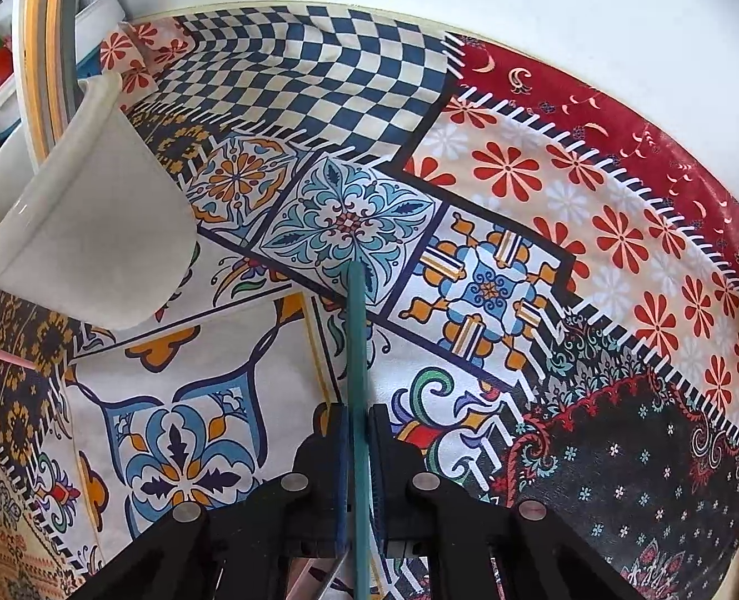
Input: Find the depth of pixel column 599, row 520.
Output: Roughly 10.5 centimetres.
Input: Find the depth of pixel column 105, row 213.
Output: Roughly 8.8 centimetres.
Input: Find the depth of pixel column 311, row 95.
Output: Roughly 18.2 centimetres.
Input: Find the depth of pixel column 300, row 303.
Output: Roughly 14.0 centimetres.
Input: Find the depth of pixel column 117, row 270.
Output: Roughly 10.6 centimetres.
